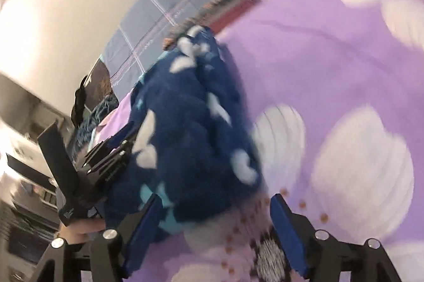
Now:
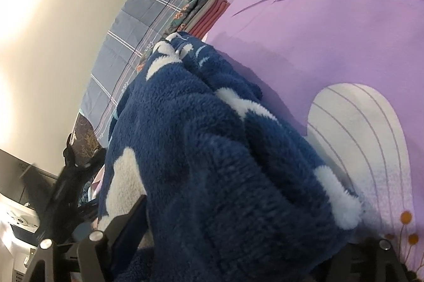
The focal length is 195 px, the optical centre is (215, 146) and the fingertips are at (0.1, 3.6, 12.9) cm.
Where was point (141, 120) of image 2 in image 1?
[162, 99]
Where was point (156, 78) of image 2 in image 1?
[176, 73]
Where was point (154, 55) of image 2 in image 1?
[178, 51]
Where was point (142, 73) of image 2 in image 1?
[167, 61]
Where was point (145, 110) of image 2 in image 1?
[166, 90]
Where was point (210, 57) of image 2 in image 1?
[214, 68]
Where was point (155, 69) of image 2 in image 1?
[177, 65]
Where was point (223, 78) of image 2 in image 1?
[215, 87]
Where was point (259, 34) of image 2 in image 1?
[258, 50]
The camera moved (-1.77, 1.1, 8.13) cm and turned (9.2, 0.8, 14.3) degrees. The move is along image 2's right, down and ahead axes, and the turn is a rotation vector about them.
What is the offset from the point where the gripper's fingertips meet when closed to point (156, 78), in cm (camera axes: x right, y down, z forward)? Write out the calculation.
Same point in image 1: (176, 73)
Lens distortion: small
Corrected for the turn = (176, 73) rotated by (-9.2, -0.8, -14.3) degrees = (162, 118)
Parallax in y = 118 - 78 = 40 px
Pixels from centre = 118 - 146 = -28 px
Depth = (focal length × move down - pixels from centre × move ahead) / parallax = (195 × 1.1 - (-28) × 8.13) / 40 = (214.5 - (-227.64)) / 40 = 442.14 / 40 = 11.1 cm
Right of the camera ≈ -3.6 cm
Down from the camera ≈ -4.2 cm
Offset = (right, down, depth) - fingertips = (-3.6, -4.2, 11.1) - (0.1, 3.6, 12.9) = (-3.7, -7.8, -1.8) cm
Would closing now pinch that exact spot? no
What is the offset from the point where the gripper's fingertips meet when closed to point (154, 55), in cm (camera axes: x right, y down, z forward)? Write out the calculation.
Same point in image 1: (178, 51)
Lens distortion: large, but it has little effect on this depth
Corrected for the turn = (178, 51) rotated by (-9.2, -0.8, -14.3) degrees = (160, 98)
Parallax in y = 98 - 55 = 43 px
Pixels from centre = 98 - 146 = -48 px
Depth = (focal length × move down - pixels from centre × move ahead) / parallax = (195 × 1.1 - (-48) × 8.13) / 43 = (214.5 - (-390.24)) / 43 = 604.74 / 43 = 14.1 cm
Right of the camera ≈ -4.9 cm
Down from the camera ≈ -7.4 cm
Offset = (right, down, depth) - fingertips = (-4.9, -7.4, 14.1) - (0.1, 3.6, 12.9) = (-5.0, -11.0, 1.2) cm
Would closing now pinch that exact spot? no
